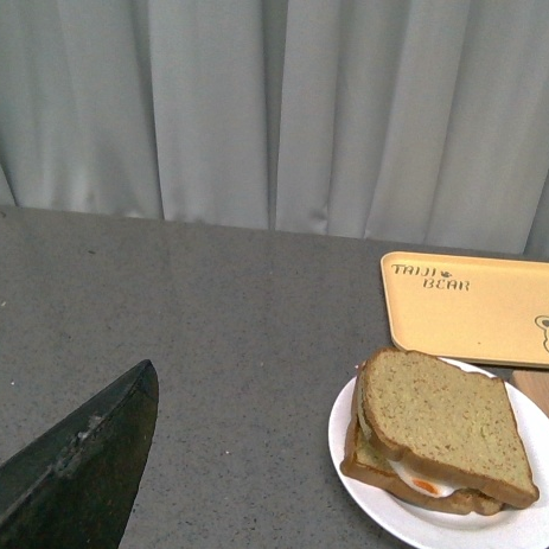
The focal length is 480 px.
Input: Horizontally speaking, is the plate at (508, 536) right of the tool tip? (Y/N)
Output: Y.
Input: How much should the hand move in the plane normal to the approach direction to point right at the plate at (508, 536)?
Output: Right: 0.133 metres, down: 0.255 metres.
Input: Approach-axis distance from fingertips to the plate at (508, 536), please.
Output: 0.125 metres.
